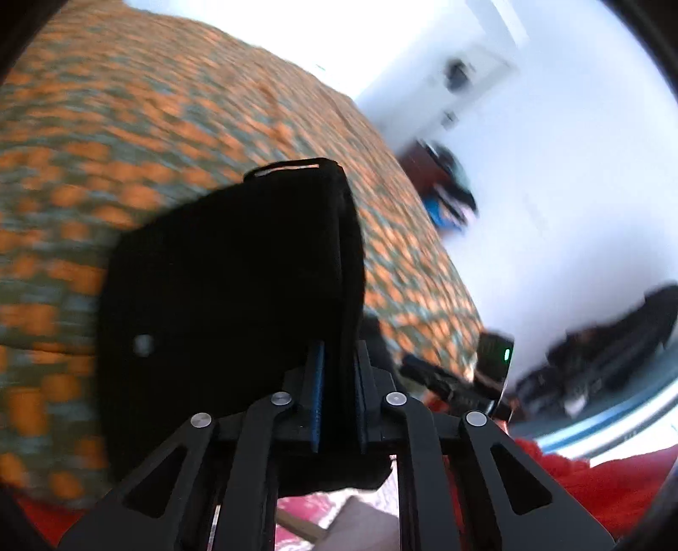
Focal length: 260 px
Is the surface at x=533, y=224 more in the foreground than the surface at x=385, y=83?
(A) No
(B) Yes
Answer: B
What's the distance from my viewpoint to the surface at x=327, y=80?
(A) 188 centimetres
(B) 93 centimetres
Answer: A
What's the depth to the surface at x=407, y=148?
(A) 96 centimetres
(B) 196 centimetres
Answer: B
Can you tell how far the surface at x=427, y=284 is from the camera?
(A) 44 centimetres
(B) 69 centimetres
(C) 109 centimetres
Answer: B
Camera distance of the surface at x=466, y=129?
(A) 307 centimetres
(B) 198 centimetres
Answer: B
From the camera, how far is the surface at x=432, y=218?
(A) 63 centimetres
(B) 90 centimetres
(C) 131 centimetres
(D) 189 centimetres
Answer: D
